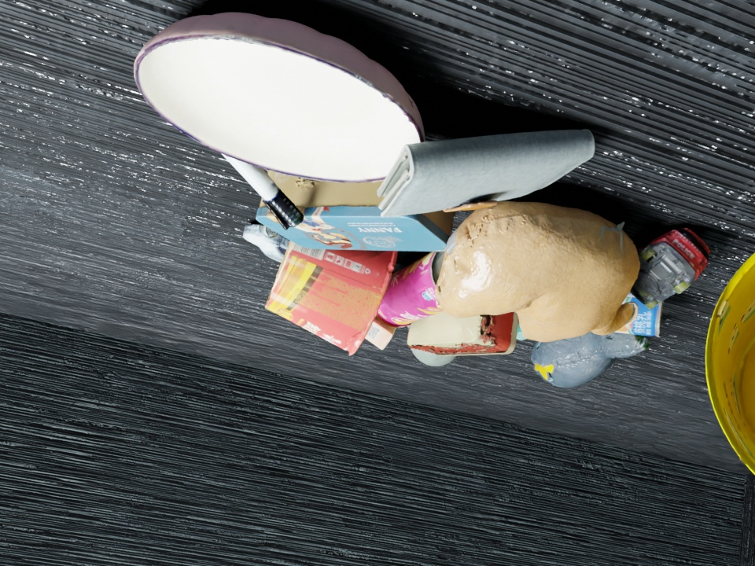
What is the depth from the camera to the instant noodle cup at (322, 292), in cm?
79.4
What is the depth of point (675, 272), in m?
0.63
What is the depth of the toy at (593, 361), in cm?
102.4
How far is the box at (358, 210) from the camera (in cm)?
63.8
